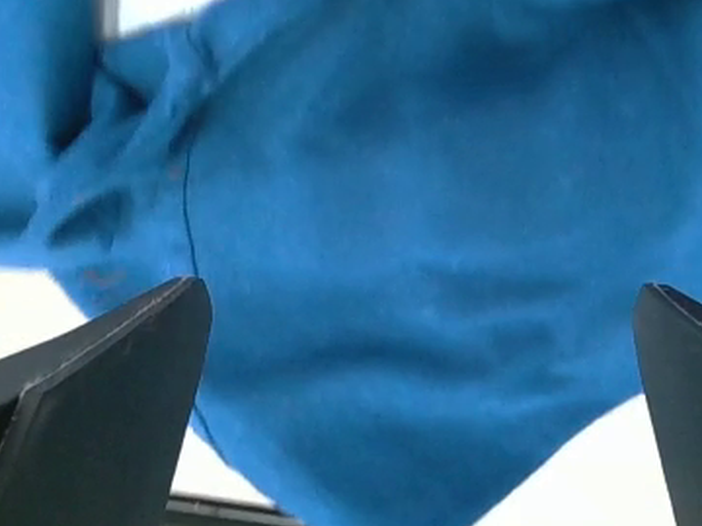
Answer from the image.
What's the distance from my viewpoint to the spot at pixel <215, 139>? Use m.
Its depth is about 0.216 meters.
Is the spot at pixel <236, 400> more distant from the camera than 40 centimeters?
No.
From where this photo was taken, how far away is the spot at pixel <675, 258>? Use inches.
About 7.6 inches from the camera.
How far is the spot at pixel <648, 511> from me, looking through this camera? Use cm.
It's roughly 23.3 centimeters from the lens.
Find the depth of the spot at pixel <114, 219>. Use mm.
Roughly 226 millimeters.
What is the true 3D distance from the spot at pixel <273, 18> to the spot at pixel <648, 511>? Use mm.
My estimate is 183 millimeters.
